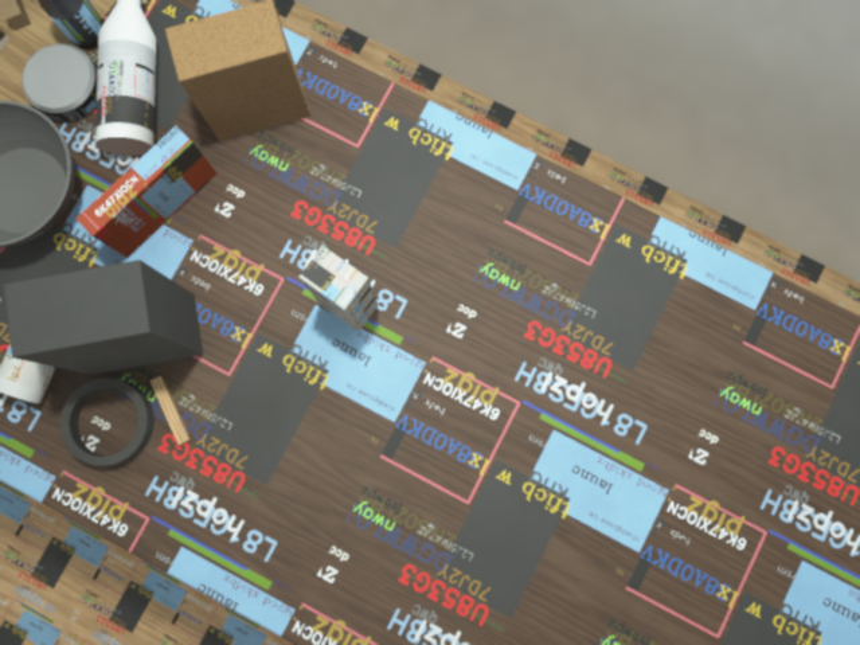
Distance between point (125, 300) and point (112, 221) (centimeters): 14.1 cm
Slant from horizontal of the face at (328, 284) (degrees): 0°
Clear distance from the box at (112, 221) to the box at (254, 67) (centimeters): 2.9 cm
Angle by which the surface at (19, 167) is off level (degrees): 0°
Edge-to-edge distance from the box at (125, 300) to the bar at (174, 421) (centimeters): 1.7 cm
